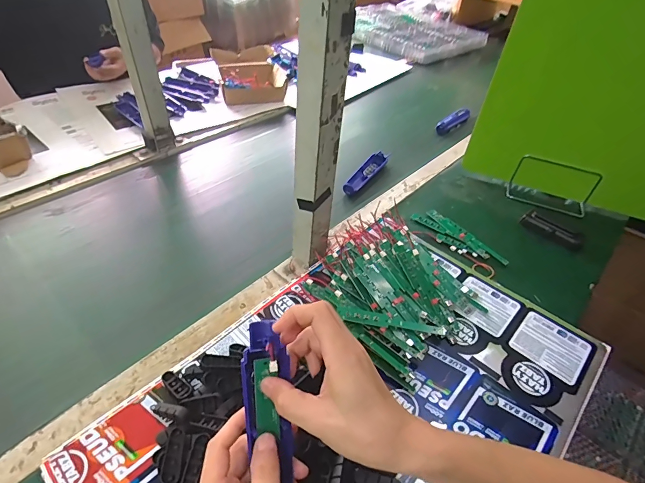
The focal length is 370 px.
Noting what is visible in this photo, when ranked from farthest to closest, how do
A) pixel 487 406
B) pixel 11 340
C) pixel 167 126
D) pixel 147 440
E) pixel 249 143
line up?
pixel 249 143, pixel 167 126, pixel 11 340, pixel 487 406, pixel 147 440

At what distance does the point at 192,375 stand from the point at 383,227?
0.348m

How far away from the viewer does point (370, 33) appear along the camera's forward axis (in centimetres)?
154.5

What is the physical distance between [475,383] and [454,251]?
24.6cm

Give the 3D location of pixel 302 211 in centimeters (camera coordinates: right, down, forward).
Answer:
(-2.9, -4.2, 52.2)

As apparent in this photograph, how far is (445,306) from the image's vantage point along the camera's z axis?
0.518m

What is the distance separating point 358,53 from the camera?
146.9cm

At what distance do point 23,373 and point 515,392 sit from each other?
24.09 inches

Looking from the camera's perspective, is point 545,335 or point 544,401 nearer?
point 544,401

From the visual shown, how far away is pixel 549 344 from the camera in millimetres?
496

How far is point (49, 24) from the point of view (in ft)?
3.272

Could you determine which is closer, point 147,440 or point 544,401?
point 147,440

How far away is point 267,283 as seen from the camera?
56.2 centimetres

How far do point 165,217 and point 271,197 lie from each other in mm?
200

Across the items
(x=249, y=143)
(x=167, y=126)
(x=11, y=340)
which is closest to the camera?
(x=11, y=340)

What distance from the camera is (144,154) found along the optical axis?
795 millimetres

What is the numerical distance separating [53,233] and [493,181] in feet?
2.830

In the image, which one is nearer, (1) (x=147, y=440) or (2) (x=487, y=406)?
(1) (x=147, y=440)

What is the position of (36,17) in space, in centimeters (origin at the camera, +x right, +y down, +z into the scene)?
(-76.1, -59.8, 98.2)

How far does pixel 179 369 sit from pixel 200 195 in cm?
39.0

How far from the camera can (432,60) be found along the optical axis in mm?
1438

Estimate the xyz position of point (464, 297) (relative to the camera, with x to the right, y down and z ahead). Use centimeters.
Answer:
(20.4, 8.0, 52.8)

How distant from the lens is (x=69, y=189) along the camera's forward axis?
699mm
